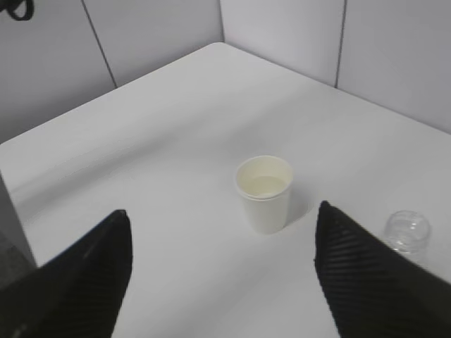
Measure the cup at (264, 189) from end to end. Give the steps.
Real size ≈ 10.5 cm
Endpoints: (264, 155), (264, 233)
Apparent size = 233 - 155 = 78 px
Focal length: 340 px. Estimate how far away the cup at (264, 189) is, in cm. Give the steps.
Depth = focal length × real size / apparent size = 340 × 10.5 / 78 = 45.8 cm
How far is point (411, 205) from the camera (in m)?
0.478
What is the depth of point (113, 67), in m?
0.861
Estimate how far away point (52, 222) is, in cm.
55.7
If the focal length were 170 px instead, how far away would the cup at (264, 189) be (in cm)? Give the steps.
Depth = focal length × real size / apparent size = 170 × 10.5 / 78 = 22.9 cm
